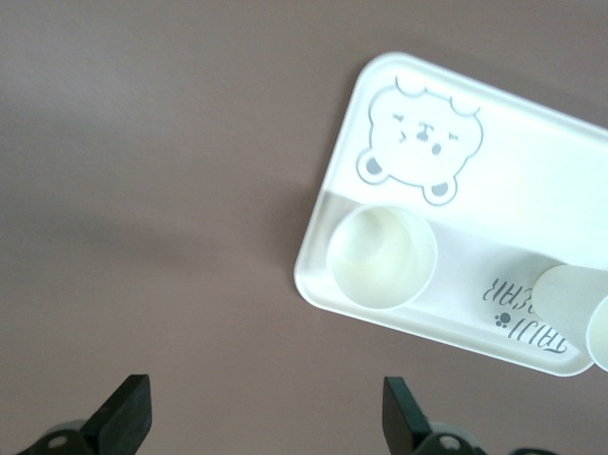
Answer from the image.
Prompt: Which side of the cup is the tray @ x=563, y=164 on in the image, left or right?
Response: right

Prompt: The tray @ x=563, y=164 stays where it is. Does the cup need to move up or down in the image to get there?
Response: up

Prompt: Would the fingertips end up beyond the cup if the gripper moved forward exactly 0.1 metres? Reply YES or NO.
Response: NO

